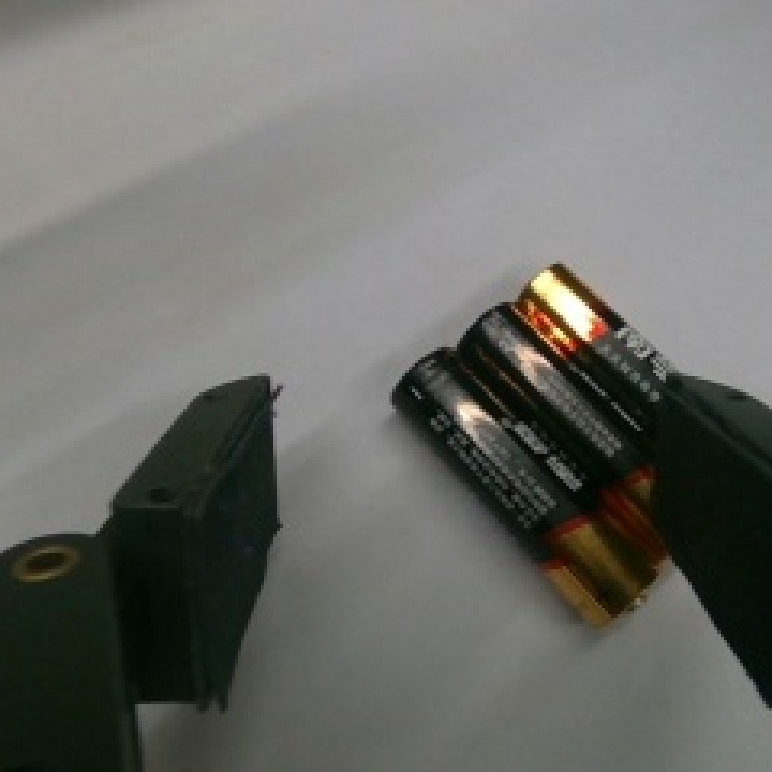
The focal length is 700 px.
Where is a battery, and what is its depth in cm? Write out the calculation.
Location: (596, 567)
Edges: (410, 370), (631, 603)
Span in the image = sqrt((631 - 410)^2 + (603 - 370)^2) = 321 px
Actual span ≈ 5.1 cm
Distance = focal length * actual span / span in the image = 700 * 5.1 / 321 = 11.1 cm
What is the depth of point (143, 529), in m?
0.066
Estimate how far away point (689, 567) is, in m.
0.087
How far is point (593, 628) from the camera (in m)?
0.110
